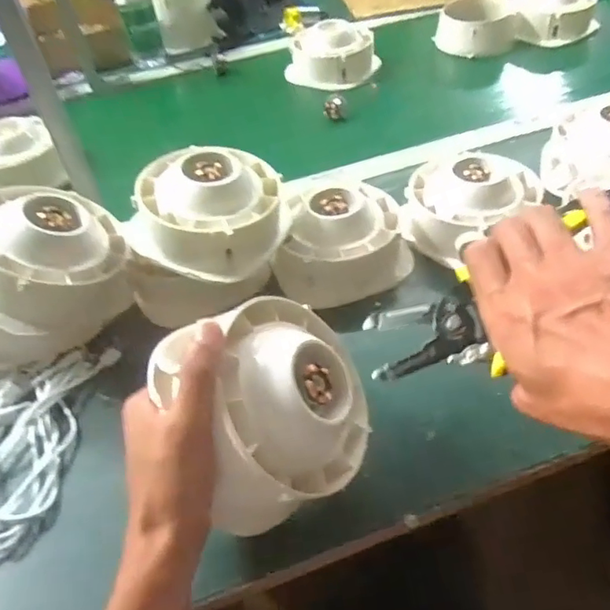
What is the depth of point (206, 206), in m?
0.472
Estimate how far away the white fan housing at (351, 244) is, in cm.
54.7
